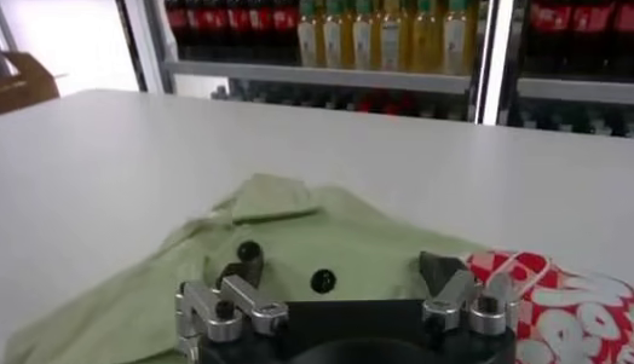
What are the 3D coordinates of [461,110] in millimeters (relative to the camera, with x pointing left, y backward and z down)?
(-397, -1083, -196)

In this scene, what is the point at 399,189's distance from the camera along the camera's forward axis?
38.6 centimetres

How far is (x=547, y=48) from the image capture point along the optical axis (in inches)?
31.68

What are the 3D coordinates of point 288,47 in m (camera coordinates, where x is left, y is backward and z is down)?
(0.074, -1.063, -0.355)

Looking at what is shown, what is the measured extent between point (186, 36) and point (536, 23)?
3.001ft

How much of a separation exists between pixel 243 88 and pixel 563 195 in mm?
1181

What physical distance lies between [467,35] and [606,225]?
0.66 m

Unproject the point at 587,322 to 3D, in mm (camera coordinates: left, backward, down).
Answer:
(-127, -182, 66)

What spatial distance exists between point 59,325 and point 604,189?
428 mm

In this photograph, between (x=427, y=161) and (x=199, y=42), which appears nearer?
(x=427, y=161)

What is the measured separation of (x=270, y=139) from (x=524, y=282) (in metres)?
0.36

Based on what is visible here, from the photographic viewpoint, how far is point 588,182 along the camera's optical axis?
0.37m

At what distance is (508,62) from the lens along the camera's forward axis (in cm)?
75.1

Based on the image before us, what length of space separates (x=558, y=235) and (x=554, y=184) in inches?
3.13

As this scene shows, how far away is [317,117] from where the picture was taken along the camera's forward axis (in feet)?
1.82

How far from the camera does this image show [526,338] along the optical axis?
0.18m

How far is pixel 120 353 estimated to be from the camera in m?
0.19

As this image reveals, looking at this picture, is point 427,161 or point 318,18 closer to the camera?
point 427,161

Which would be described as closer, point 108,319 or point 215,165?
point 108,319

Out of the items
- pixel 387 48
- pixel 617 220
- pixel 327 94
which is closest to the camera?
pixel 617 220

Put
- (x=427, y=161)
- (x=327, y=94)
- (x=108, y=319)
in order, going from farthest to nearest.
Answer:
(x=327, y=94), (x=427, y=161), (x=108, y=319)

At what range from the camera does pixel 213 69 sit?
115.8 cm

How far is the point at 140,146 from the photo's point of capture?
0.52 metres
